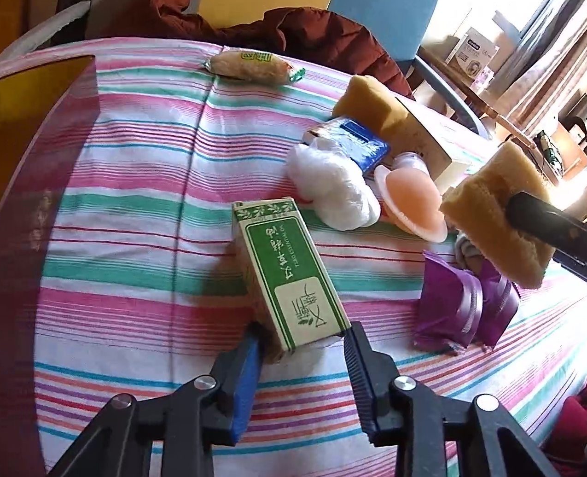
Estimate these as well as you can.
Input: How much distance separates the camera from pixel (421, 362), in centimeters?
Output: 14.7 cm
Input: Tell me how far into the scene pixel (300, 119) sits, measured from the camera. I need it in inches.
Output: 9.8 in
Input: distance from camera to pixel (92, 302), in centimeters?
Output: 11.0 cm
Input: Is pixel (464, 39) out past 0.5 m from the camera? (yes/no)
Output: yes
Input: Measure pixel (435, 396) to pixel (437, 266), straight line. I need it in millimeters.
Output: 112 mm
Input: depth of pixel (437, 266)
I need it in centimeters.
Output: 16.2 cm
